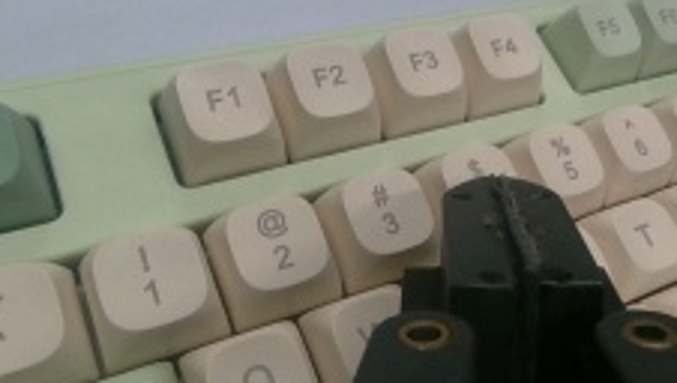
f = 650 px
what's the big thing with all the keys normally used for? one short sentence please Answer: it's used for typing and entering commands on a computer.
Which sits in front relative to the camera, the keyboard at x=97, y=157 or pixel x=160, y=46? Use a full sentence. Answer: Comparing how far the keyboard at x=97, y=157 and pixel x=160, y=46 are from the camera, the nearer is the keyboard at x=97, y=157.
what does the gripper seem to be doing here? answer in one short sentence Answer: it seems to be reaching toward the keyboard, maybe to press a key.
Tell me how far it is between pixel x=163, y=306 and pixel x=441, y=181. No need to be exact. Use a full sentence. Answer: The vector from pixel x=163, y=306 to pixel x=441, y=181 has a length of 2 inches.
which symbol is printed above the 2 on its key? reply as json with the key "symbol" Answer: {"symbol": "@"}
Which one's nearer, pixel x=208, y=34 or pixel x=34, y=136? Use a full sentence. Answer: Pixel x=208, y=34 and pixel x=34, y=136 differ in depth, and the closer of them is pixel x=34, y=136.
